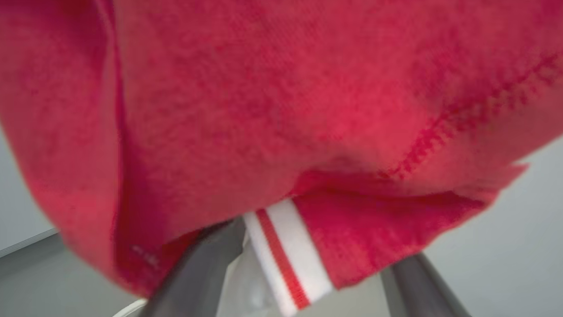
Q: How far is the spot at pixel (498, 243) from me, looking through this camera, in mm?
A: ~466 mm
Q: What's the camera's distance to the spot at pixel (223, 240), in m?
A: ~0.080 m
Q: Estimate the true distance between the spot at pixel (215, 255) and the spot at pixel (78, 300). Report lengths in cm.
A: ~63.9 cm
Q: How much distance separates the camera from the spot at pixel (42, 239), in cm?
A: ~58.8 cm
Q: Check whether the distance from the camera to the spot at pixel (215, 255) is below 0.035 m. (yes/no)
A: no
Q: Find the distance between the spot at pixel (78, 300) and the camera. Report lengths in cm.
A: ~50.5 cm
